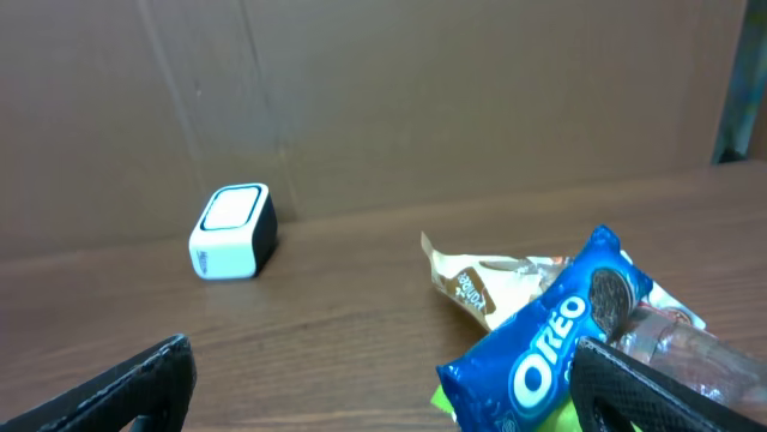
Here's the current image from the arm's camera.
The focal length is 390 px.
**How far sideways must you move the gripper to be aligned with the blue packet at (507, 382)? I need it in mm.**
66 mm right

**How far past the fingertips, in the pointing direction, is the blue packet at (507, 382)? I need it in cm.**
Around 7.5 cm

